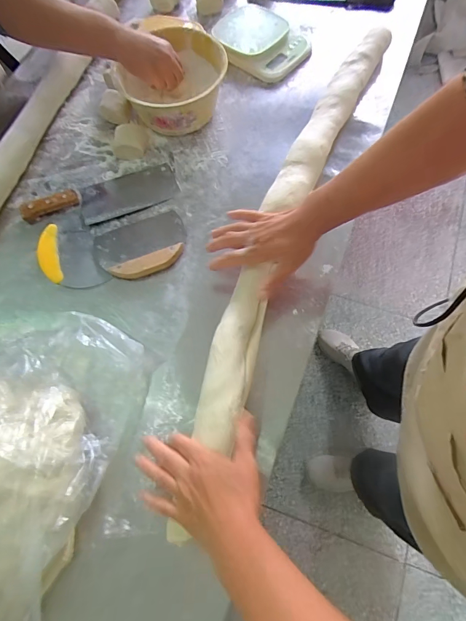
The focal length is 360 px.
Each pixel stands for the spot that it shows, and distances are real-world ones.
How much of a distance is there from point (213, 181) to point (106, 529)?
0.571 meters

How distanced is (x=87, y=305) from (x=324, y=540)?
1020 millimetres

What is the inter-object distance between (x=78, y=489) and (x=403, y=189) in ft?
1.664

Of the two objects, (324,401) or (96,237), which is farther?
(324,401)

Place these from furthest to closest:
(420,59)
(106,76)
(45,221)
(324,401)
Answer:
(420,59), (324,401), (106,76), (45,221)

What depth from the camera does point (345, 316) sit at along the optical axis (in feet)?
4.455

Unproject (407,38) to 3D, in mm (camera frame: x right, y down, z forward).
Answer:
(376, -585, 780)

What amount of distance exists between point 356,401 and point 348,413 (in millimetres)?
52

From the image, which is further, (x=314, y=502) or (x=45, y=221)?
(x=314, y=502)

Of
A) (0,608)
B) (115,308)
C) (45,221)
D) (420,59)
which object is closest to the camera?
(0,608)

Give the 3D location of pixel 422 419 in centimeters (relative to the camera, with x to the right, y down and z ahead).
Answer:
(21.6, 12.5, 41.5)

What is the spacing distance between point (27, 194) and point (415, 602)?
143.7 cm

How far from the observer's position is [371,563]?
1.077 m

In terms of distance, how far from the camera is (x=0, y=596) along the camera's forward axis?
1.256 feet

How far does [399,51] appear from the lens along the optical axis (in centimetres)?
77.9

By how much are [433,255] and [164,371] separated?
1.298 metres

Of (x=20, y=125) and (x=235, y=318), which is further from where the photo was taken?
(x=20, y=125)

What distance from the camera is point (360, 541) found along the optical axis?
3.620 feet

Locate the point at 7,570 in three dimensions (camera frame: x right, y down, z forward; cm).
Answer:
(-24.2, 28.0, 39.0)

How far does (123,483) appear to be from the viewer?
0.496 m

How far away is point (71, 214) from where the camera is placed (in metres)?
0.651

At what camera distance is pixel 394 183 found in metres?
0.394

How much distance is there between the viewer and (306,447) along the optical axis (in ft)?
3.916
